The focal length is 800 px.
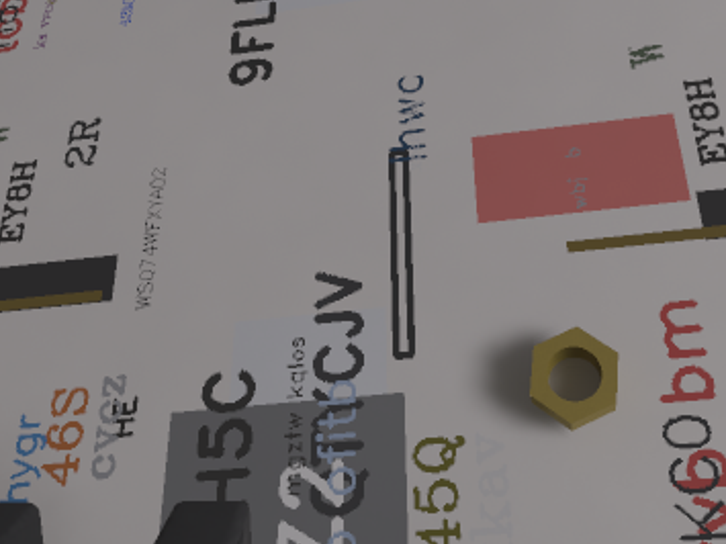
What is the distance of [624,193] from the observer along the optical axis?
20.0 centimetres

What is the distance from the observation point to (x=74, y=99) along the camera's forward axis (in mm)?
255

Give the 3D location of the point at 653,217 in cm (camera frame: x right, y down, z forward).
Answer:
(7.4, -1.4, 19.6)

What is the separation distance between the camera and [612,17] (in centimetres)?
21.9

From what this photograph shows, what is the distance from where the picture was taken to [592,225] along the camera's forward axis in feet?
0.653

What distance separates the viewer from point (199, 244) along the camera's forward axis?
8.89 inches

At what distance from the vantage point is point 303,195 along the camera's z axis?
22.3 centimetres

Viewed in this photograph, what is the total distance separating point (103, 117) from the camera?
0.250 metres

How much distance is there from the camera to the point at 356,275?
211mm
